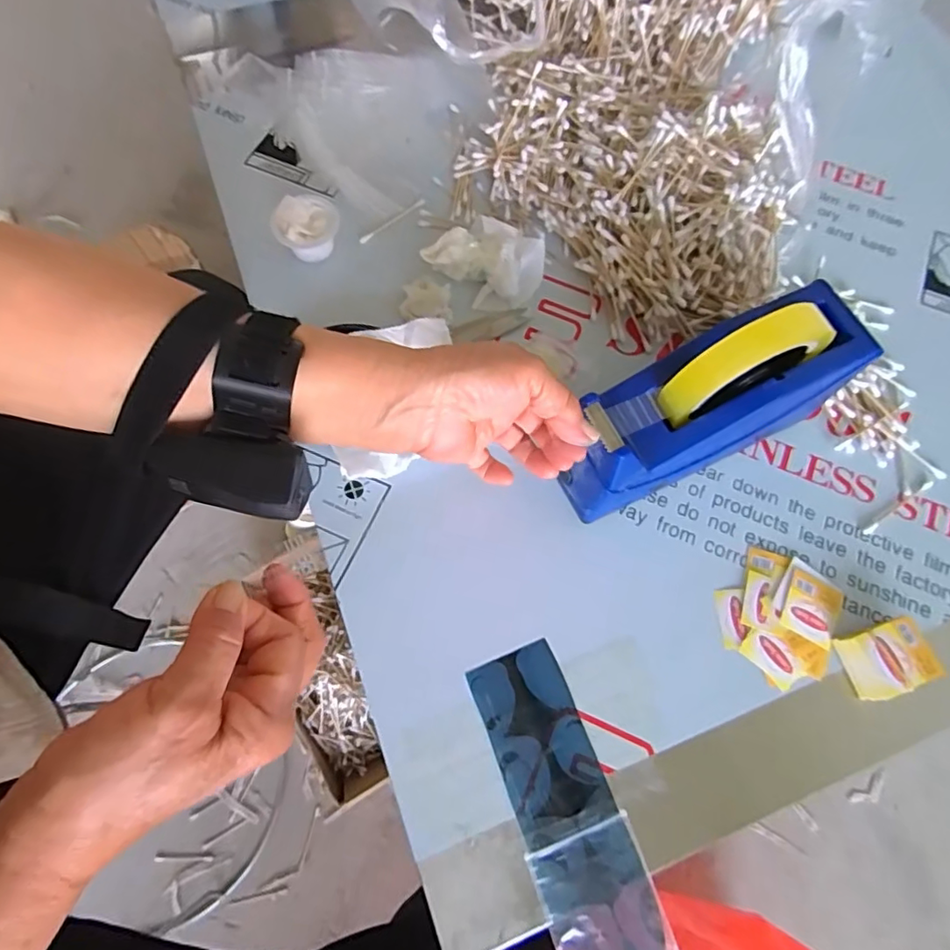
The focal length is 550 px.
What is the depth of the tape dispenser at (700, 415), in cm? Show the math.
Endpoints: (558, 477), (864, 325)
Actual size: about 22.1 cm
Size in pixels = sqrt((864 - 558)^2 + (477 - 325)^2) = 342 px
Depth = focal length * actual size / size in pixels = 550 * 22.1 / 342 = 35.5 cm
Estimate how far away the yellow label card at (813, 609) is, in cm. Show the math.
Endpoints: (777, 591), (837, 621)
Actual size: about 4.7 cm
Size in pixels = sqrt((837 - 777)^2 + (621 - 591)^2) = 67 px
Depth = focal length * actual size / size in pixels = 550 * 4.7 / 67 = 38.6 cm
